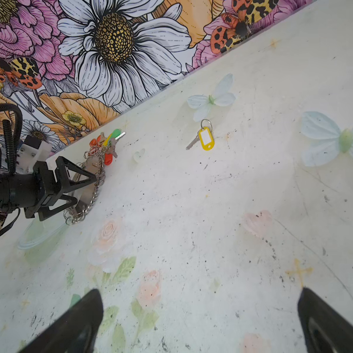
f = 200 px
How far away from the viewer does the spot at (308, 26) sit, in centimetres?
33.3 centimeters
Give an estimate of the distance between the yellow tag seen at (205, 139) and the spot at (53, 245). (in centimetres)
41.8 centimeters
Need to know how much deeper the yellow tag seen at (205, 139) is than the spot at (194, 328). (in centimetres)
12.4 centimeters
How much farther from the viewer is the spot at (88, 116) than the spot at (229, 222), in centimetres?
40.5 centimeters
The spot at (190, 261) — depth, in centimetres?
26.6 centimeters
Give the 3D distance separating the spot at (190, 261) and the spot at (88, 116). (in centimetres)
56.4 centimeters
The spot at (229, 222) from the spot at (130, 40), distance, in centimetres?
44.1 centimeters
